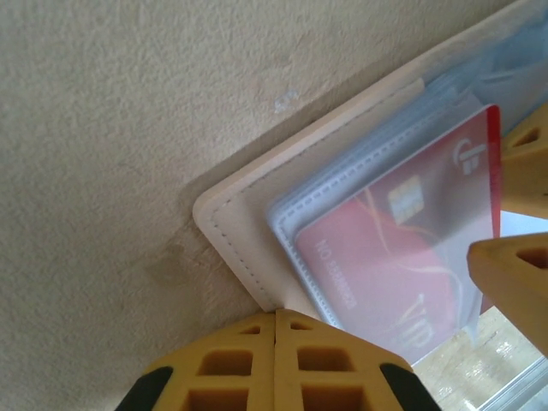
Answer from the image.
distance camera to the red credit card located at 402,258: 9 cm
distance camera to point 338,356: 7 cm
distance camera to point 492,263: 7 cm
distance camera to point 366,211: 7 cm
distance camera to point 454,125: 7 cm
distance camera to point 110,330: 7 cm
